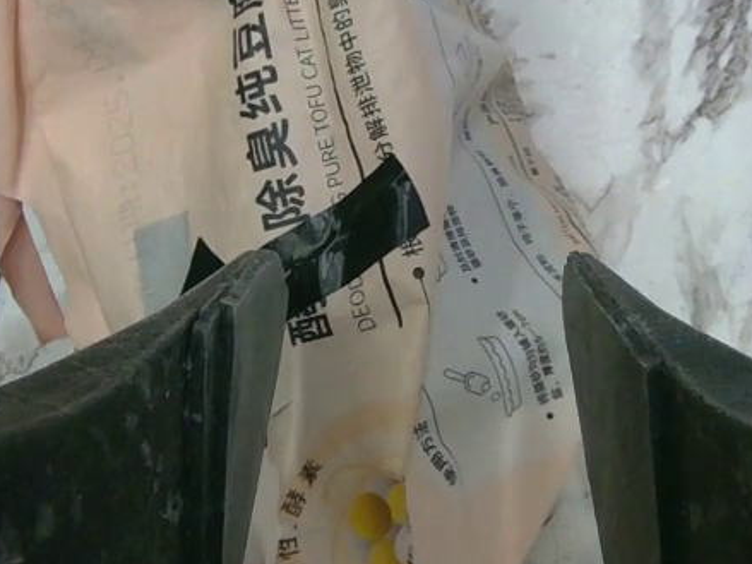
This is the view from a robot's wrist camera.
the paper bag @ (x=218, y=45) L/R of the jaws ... Left.
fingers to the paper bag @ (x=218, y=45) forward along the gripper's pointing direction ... 5.0 cm.
